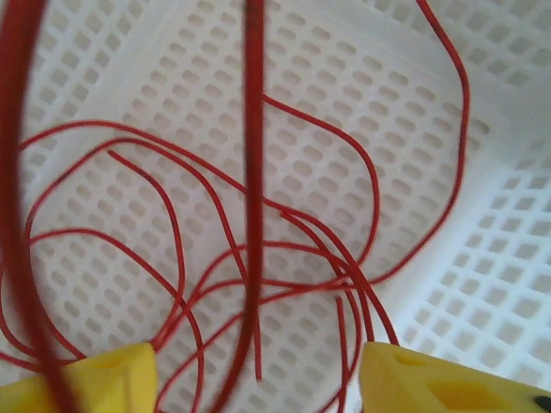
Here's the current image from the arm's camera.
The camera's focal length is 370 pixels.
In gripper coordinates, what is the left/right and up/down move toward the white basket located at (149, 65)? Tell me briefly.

Go 5.8 cm to the left and 6.4 cm up.

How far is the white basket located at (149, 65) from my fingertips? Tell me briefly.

Close to 17.3 cm.

